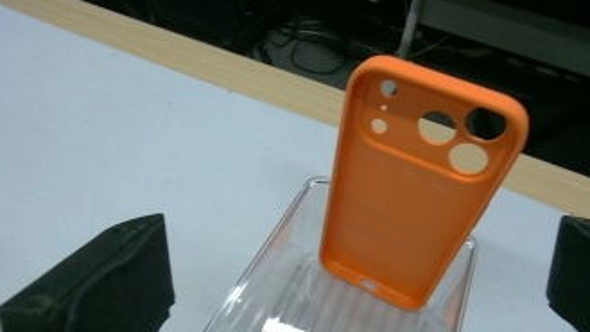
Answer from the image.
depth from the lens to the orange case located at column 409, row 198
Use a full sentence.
The distance from the camera to the orange case located at column 409, row 198 is 20 cm.
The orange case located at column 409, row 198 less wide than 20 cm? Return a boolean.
true
